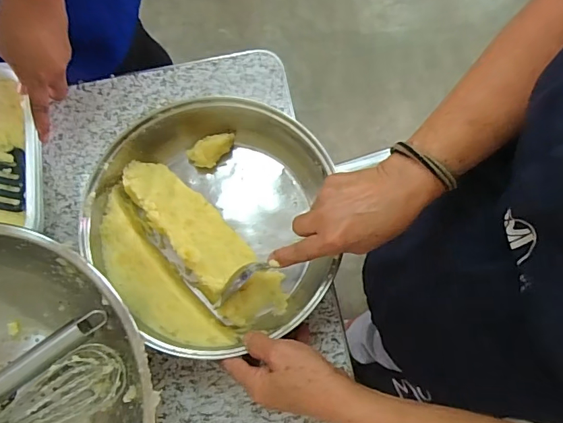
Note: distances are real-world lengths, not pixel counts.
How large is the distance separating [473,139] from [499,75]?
0.171 ft

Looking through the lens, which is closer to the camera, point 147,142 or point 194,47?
point 147,142

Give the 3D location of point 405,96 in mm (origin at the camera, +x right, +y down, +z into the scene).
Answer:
(383, -354, 1381)

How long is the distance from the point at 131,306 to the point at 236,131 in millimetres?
231

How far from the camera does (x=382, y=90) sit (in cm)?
138.6

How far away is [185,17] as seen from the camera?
1.379 metres

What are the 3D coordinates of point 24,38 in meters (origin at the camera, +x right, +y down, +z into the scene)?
(-0.261, -0.176, 0.450)

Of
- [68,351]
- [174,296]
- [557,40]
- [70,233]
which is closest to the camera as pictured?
[557,40]

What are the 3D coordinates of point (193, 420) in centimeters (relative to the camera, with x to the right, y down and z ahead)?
(-9.4, 22.3, 48.1)

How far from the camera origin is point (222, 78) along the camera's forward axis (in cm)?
58.0

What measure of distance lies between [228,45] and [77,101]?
0.893m

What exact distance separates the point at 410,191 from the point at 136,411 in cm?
32.2

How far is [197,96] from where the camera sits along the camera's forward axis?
0.576m

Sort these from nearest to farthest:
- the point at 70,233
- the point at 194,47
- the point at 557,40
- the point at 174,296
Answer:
the point at 557,40
the point at 174,296
the point at 70,233
the point at 194,47

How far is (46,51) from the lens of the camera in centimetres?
47.1

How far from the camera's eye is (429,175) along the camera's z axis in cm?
36.5

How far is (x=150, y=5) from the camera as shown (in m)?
1.457

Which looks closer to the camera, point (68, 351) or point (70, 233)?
point (68, 351)

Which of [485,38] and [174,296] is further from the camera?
[485,38]

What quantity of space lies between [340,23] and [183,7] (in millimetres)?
497

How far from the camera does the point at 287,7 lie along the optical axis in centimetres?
143.1

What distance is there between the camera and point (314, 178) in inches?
20.32

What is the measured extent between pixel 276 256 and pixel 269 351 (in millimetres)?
89
